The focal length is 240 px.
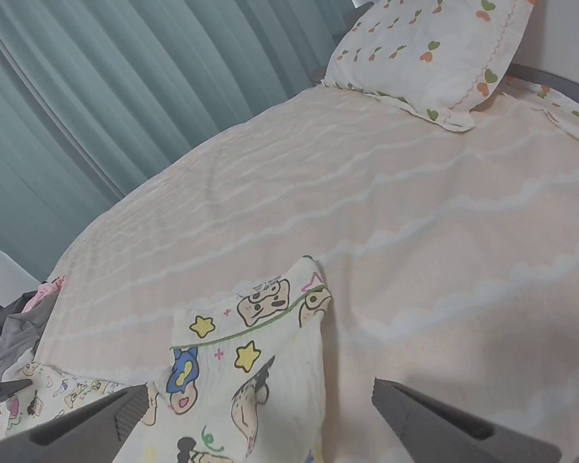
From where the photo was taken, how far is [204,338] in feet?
0.59

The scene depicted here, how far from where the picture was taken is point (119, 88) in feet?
3.29

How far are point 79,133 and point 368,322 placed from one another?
1704mm

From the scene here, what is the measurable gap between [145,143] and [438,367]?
5.042ft

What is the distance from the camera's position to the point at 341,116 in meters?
0.49

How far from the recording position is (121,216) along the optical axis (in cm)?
80.6

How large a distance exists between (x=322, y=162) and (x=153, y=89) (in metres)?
1.21

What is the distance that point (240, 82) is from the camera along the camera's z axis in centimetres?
113.2

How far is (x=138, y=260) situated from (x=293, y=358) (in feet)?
1.31

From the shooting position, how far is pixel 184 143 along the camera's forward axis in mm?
1256

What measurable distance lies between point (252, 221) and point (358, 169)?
5.95 inches

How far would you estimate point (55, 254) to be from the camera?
1.46m

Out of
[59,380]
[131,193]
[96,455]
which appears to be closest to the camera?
[96,455]

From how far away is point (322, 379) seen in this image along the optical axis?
0.361 feet

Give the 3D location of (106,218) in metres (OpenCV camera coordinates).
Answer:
(-0.869, -0.089, 0.953)

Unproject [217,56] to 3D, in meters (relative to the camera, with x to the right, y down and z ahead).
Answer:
(-0.325, -0.888, 1.034)

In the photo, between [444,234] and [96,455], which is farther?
[444,234]

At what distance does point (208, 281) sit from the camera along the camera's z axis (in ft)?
0.84

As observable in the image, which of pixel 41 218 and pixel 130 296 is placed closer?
pixel 130 296

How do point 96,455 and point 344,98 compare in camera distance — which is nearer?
point 96,455

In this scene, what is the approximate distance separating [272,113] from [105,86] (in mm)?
990

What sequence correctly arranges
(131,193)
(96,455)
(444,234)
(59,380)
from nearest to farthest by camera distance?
1. (96,455)
2. (444,234)
3. (59,380)
4. (131,193)

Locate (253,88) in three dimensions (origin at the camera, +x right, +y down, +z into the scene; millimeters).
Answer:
(-164, -751, 1163)
